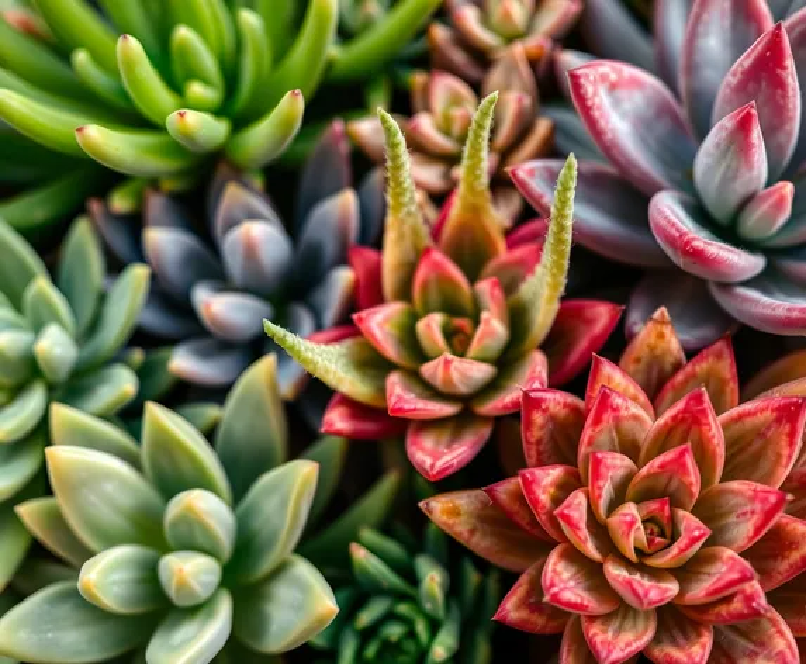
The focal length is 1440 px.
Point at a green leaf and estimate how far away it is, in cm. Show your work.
Location: (547, 273)
Edges: (516, 358), (576, 159)
Size in pixels = √((576 - 516)² + (358 - 159)²) = 208 px
Actual size ≈ 4.3 cm
Depth = focal length × actual size / size in pixels = 1440 × 4.3 / 208 = 29.8 cm
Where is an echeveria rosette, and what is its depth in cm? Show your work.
Location: (452, 317)
Edges: (381, 438), (570, 159)
Size in pixels = √((570 - 381)² + (438 - 159)²) = 337 px
Actual size ≈ 7.3 cm
Depth = focal length × actual size / size in pixels = 1440 × 7.3 / 337 = 31.2 cm
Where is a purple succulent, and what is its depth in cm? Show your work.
Location: (251, 262)
Edges: (141, 318), (383, 197)
Size in pixels = √((383 - 141)² + (318 - 197)²) = 271 px
Actual size ≈ 6.5 cm
Depth = focal length × actual size / size in pixels = 1440 × 6.5 / 271 = 34.5 cm
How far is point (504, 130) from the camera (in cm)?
34.0
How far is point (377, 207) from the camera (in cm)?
35.0
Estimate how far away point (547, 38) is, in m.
0.35
